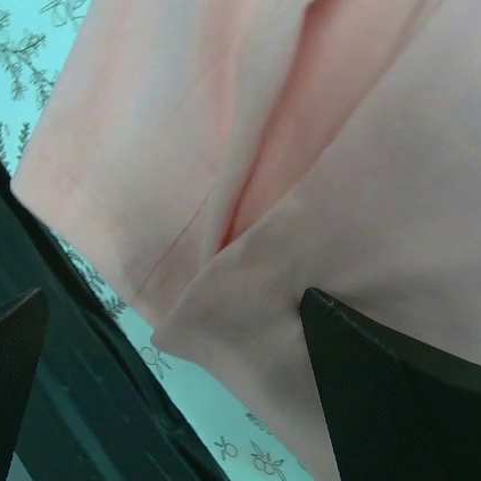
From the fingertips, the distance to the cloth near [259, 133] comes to 60 mm.
